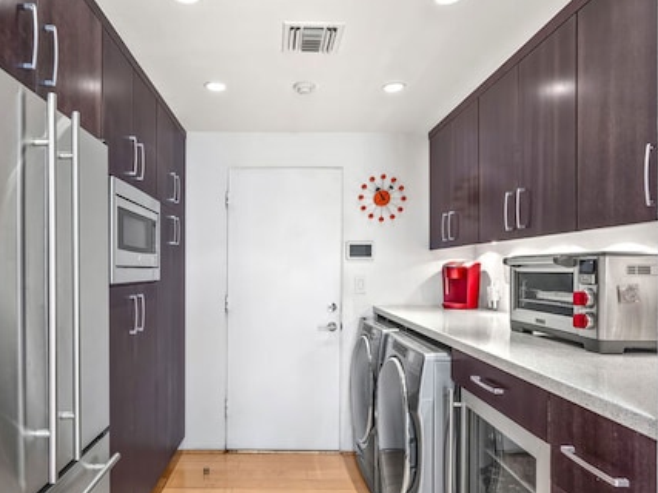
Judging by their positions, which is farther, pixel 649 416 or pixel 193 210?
pixel 193 210

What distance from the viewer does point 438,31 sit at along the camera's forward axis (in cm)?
218

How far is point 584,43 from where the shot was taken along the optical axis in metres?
1.85

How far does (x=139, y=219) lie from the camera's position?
2.27 meters

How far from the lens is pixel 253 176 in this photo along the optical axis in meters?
3.58

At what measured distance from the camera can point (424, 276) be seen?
3.70m

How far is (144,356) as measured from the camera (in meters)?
2.36

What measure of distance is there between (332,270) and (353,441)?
1.18 metres

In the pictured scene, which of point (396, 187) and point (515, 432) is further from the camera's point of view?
point (396, 187)

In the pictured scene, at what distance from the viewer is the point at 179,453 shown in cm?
336

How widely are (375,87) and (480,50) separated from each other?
1.94 ft

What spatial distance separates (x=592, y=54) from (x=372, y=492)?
232 centimetres

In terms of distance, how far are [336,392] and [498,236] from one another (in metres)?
1.64

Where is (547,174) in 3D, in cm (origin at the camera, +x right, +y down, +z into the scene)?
(84, -27, 209)

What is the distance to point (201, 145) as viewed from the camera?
3.57 meters

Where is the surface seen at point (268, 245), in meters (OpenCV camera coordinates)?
(-0.43, 0.00, 3.57)

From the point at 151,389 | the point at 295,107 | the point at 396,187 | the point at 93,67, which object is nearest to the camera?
the point at 93,67

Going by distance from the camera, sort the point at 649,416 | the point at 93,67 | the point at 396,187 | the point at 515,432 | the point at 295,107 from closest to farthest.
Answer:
the point at 649,416
the point at 515,432
the point at 93,67
the point at 295,107
the point at 396,187

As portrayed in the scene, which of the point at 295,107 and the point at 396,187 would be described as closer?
the point at 295,107

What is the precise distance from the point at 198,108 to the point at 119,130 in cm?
108

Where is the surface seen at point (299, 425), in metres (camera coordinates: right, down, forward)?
(-0.21, 1.27, 3.50)

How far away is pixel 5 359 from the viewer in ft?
3.30

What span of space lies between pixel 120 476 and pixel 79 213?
125 centimetres
